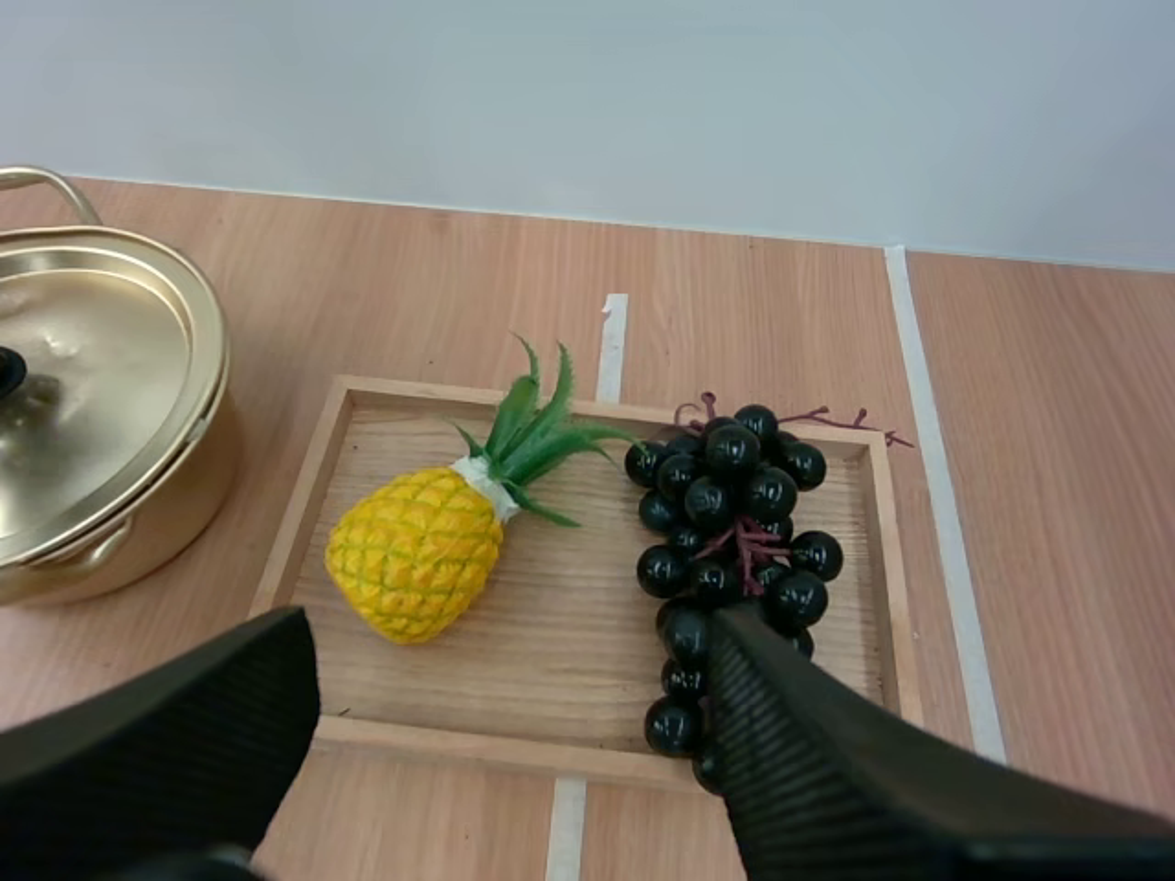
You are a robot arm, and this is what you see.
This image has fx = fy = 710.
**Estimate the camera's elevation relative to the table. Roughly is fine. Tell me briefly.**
It's 0.30 m up.

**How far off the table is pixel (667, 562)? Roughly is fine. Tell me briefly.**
Its height is 0.04 m.

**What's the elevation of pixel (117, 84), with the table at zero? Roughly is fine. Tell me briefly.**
Its height is 0.07 m.

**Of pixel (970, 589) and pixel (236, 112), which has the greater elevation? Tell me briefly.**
Pixel (236, 112) is higher.

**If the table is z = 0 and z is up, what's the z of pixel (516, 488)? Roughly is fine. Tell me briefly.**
Its height is 0.06 m.

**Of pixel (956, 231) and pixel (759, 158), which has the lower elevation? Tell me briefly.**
Pixel (956, 231) is lower.

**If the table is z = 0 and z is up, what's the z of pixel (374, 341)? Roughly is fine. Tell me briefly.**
It's 0.00 m up.

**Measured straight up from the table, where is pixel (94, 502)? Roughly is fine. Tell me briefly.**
It's 0.07 m up.

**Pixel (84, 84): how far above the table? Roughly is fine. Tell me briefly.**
Its height is 0.07 m.

